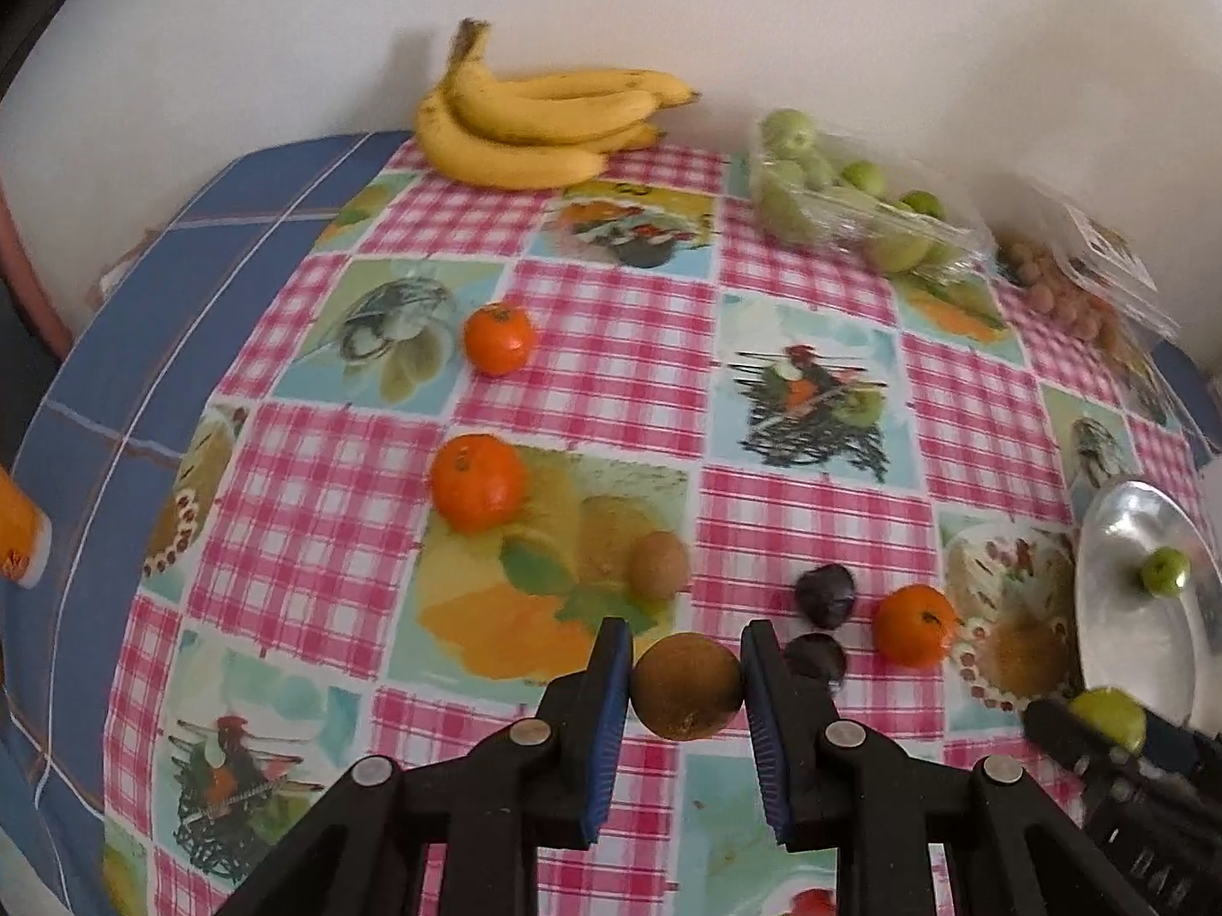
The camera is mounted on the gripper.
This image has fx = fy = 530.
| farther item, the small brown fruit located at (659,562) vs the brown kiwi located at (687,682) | The small brown fruit. |
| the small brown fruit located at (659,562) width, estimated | 23 mm. |
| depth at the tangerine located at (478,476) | 188 mm. |
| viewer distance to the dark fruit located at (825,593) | 199 mm. |
